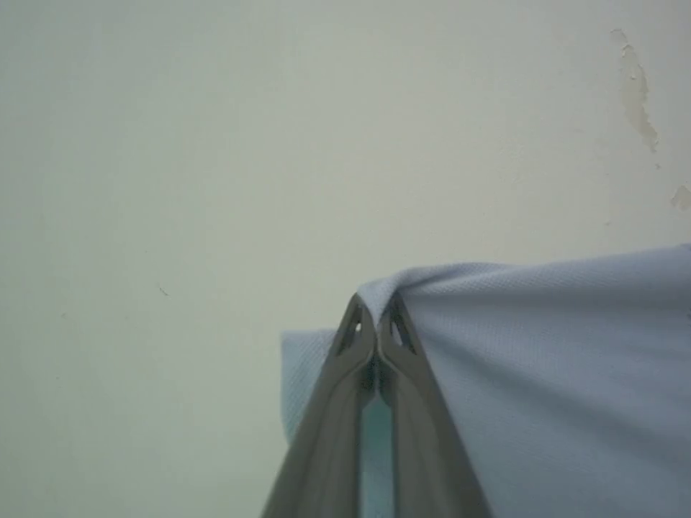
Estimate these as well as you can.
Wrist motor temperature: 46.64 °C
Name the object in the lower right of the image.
It is a piece of light blue fabric.

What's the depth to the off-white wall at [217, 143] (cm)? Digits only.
34

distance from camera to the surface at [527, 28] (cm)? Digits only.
31

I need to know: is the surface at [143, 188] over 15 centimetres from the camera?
Yes

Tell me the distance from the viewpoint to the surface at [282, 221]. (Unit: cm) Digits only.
34

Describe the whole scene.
A dark two-fingered gripper is pinching a piece of light blue fabric near the lower middle of the view. Behind it is a plain, pale surface with a few small marks and some chipped patches toward the upper right.

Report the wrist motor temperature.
46.64 °C

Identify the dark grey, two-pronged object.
It is a gripper with two fingers.

